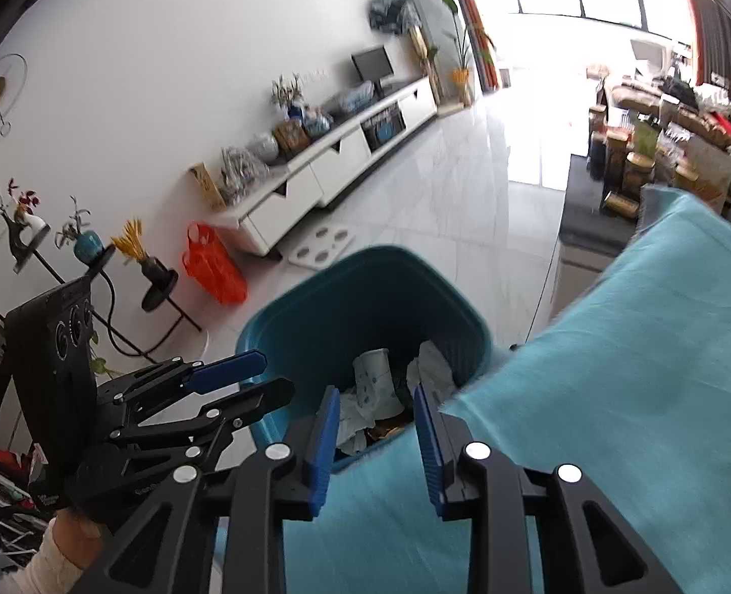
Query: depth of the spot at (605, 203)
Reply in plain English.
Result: Approximately 59 cm.
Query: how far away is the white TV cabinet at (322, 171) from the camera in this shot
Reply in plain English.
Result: Roughly 161 cm from the viewpoint.
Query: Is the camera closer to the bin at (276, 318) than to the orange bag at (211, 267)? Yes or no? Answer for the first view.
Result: Yes.
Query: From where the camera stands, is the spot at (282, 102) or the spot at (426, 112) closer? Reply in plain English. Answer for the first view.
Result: The spot at (282, 102) is closer.
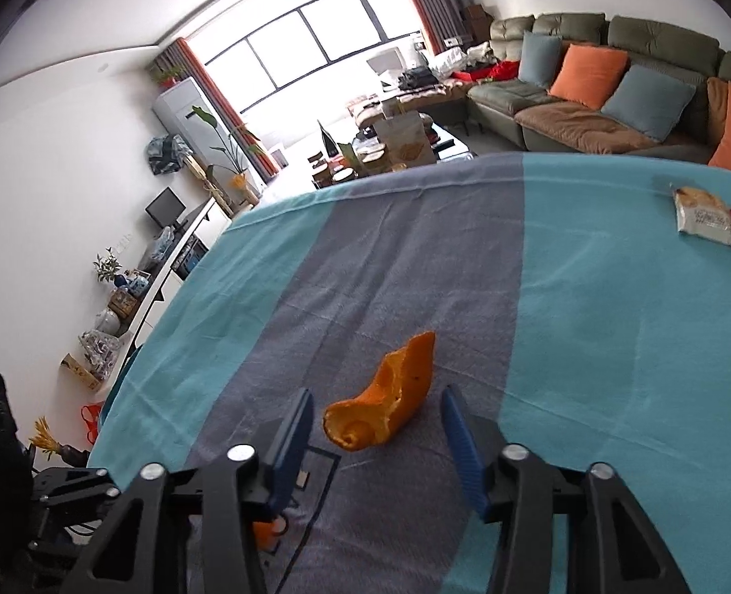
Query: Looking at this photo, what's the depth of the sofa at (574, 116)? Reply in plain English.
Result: I'd estimate 91 cm.
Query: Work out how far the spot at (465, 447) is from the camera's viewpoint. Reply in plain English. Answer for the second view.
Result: It's roughly 8 cm from the lens.
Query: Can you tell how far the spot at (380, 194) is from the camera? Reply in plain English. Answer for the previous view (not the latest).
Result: I'd say 172 cm.
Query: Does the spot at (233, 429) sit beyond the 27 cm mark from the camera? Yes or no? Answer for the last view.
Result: No.
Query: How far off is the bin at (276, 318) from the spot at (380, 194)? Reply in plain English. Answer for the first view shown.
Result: Approximately 154 cm.
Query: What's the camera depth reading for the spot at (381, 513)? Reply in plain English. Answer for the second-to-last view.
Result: Roughly 11 cm.
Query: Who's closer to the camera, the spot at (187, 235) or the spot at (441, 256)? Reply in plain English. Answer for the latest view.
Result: the spot at (441, 256)
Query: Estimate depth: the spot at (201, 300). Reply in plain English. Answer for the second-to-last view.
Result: Somewhere near 157 cm.
